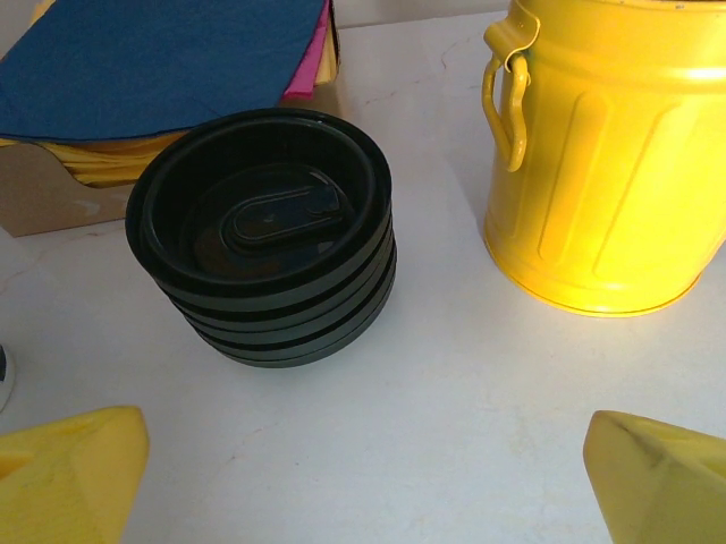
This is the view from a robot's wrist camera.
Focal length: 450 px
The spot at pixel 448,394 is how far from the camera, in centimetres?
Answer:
16.4 centimetres, roughly.
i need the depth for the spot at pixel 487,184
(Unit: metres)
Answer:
Looks like 0.233 metres.
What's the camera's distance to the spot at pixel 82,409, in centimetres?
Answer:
Somewhere near 17.9 centimetres.
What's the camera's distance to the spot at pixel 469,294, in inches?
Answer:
Its depth is about 7.5 inches.
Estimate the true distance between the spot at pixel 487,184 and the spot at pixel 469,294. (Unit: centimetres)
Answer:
Around 7.3 centimetres.
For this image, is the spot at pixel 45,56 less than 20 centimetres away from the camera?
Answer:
No.
